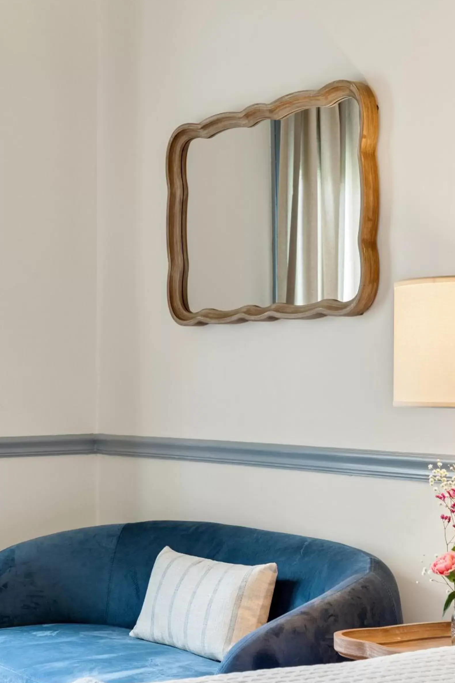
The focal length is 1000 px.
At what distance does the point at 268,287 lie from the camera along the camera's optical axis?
3.25 metres

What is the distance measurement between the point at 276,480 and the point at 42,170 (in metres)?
1.65

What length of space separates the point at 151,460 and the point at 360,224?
1.39 meters

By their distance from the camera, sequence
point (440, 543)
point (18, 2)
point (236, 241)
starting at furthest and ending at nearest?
point (18, 2)
point (236, 241)
point (440, 543)

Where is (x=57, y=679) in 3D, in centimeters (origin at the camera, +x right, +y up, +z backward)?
(-44, -87, -260)

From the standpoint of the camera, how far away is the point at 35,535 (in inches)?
155

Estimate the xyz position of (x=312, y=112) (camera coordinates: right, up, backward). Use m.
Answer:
(0.26, 0.71, -3.10)

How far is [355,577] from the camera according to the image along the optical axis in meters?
2.55

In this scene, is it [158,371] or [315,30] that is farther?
[158,371]

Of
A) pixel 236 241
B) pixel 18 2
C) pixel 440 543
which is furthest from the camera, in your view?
pixel 18 2

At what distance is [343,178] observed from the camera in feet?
9.81

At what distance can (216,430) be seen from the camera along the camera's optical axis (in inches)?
137

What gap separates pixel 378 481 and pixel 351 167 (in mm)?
925

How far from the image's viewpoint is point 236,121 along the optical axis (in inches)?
132

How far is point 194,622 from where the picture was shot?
2.86 m

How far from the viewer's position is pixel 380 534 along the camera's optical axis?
9.42ft

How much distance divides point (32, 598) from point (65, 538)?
0.25 m

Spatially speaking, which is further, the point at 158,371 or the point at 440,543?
the point at 158,371

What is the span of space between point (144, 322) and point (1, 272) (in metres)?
0.59

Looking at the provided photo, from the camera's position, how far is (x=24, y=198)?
397 centimetres

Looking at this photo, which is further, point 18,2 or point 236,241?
point 18,2

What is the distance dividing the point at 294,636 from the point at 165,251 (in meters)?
1.83

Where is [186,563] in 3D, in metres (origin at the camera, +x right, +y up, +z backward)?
(-0.12, -0.68, -3.06)
